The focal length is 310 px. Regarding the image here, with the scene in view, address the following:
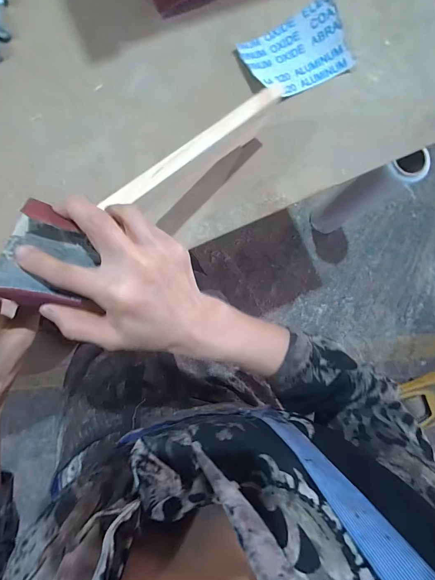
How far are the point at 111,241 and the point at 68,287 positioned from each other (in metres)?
0.041

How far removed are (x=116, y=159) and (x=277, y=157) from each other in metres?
0.216

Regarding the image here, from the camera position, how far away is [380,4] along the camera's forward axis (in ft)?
1.427

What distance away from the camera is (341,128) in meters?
0.428

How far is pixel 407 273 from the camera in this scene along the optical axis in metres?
1.213

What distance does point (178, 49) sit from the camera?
416mm

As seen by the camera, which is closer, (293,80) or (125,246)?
(125,246)

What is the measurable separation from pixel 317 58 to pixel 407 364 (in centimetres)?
114.2

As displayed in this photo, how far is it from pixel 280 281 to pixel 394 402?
90.5 centimetres

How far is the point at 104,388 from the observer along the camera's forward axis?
47.4 centimetres

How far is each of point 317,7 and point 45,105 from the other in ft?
1.263

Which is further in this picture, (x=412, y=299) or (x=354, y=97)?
(x=412, y=299)

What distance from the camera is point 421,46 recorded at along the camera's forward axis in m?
0.448

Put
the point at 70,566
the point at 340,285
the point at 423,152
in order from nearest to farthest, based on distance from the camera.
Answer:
the point at 70,566 < the point at 423,152 < the point at 340,285

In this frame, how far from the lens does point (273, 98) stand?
1.108ft

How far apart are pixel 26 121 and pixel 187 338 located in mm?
383

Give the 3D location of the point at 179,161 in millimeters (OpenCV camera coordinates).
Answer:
(-36, -124, 292)

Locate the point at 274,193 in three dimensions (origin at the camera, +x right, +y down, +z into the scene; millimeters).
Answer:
(77, -131, 413)

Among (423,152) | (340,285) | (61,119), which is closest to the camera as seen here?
(61,119)

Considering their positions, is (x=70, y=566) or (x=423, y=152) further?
(x=423, y=152)

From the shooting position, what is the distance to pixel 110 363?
1.636 ft

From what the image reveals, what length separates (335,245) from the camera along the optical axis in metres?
1.155

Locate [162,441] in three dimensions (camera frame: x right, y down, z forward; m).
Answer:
(-0.035, 0.095, 0.198)
